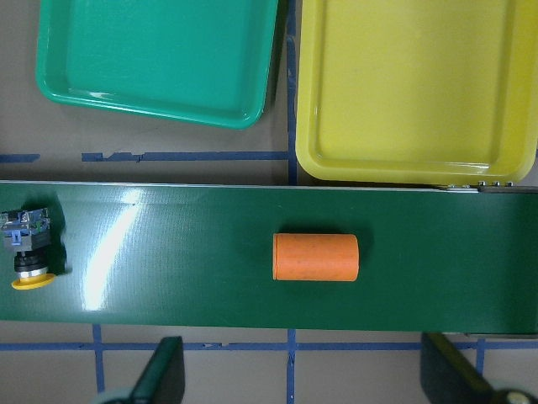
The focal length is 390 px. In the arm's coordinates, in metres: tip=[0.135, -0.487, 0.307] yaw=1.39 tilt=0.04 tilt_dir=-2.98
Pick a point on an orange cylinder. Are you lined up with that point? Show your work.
Orange cylinder: at (303, 257)
Where the gripper would land: (287, 247)
Gap right in the image: about 0.015 m
Gap up in the image: about -0.009 m
Image right, in the arm's axes = (cos(yaw), sin(yaw)) = (cos(1.39), sin(1.39)) = (0.180, 0.984)
Image up, in the arm's axes = (-sin(yaw), cos(yaw)) = (-0.984, 0.180)
Move = gap right * image right + gap up * image up = 0.015 * (0.180, 0.984) + (-0.009) * (-0.984, 0.180) = (0.012, 0.013) m
Goal = tip + move = (0.135, -0.487) + (0.012, 0.013) = (0.147, -0.474) m
Length of the move = sqrt(0.012^2 + 0.013^2) = 0.018 m
Lined up (within 0.02 m)? 0.018 < 0.02, so yes
